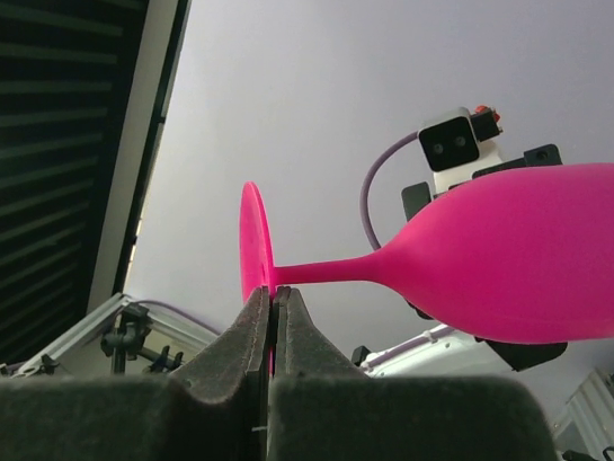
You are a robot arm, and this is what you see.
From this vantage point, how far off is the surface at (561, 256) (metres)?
It's roughly 0.155m from the lens.

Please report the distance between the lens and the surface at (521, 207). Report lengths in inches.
Maybe 6.6in.

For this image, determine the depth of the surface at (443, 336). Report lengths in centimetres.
The depth is 47.8cm.

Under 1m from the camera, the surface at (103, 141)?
No

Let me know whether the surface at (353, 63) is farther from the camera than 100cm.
No

